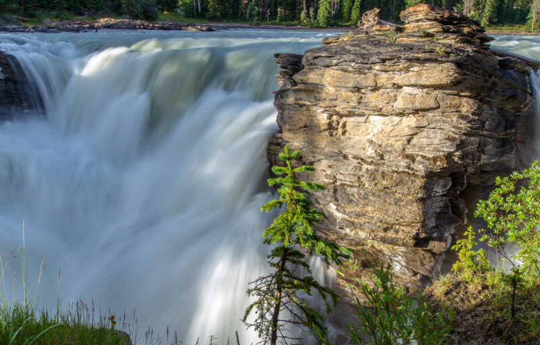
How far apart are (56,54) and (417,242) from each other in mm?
13803

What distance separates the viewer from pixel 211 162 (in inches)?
328

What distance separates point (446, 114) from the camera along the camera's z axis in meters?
5.19

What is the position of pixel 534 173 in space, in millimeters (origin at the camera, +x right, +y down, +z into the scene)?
(2863, 12, 3854)

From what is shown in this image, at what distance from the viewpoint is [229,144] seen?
8.43 m

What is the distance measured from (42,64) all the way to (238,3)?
5016 centimetres

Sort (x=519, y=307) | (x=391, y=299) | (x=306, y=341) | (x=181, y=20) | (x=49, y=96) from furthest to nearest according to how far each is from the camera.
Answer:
(x=181, y=20) → (x=49, y=96) → (x=306, y=341) → (x=519, y=307) → (x=391, y=299)

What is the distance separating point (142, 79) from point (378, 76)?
8.22 meters

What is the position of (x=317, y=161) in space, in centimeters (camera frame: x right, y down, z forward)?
(82, -18, 632)

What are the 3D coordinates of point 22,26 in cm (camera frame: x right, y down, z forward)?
(-1882, -1113, 2864)

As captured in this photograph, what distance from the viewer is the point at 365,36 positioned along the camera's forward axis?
21.3ft

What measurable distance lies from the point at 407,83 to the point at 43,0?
156ft

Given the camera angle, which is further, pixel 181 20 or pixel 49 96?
pixel 181 20

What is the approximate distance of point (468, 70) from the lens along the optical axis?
5142mm

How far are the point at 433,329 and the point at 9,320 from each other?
132 inches

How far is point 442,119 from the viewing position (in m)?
5.21

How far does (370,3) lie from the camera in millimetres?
60552

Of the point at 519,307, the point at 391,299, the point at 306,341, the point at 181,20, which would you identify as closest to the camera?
the point at 391,299

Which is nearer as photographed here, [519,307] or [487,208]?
[519,307]

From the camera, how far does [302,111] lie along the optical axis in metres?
6.49

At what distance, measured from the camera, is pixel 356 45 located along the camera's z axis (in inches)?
243

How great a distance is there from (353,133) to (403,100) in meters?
0.93

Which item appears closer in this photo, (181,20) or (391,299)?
(391,299)
